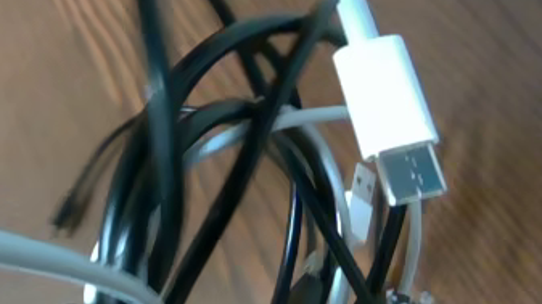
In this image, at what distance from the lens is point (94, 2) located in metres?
0.36

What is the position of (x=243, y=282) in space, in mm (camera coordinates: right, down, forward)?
(-15, 68, 271)

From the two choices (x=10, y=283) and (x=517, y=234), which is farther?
(x=10, y=283)

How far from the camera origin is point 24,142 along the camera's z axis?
33.2 centimetres

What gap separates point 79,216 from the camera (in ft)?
1.00

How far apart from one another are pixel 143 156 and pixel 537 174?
0.22 meters

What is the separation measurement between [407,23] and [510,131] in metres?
0.08

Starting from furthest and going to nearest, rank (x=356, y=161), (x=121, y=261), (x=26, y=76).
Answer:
(x=26, y=76), (x=356, y=161), (x=121, y=261)

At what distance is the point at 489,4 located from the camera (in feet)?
0.98

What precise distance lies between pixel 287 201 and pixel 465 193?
0.09 m

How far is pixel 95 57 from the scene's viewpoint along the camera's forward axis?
34.5 centimetres

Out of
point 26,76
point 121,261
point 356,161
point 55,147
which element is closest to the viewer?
point 121,261

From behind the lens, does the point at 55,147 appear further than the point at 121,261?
Yes

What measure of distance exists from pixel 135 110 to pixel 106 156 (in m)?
0.03

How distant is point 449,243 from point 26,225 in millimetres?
242

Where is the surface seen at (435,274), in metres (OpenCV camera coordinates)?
(0.077, 0.058, 0.254)

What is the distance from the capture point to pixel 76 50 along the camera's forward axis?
351 millimetres

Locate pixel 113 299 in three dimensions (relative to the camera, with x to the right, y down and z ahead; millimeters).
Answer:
(-29, 27, 93)

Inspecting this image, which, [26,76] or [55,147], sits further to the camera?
[26,76]

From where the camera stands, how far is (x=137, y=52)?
1.112 ft

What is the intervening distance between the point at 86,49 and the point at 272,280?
0.668 ft

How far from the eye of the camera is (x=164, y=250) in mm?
98

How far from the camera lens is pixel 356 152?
28.3 cm
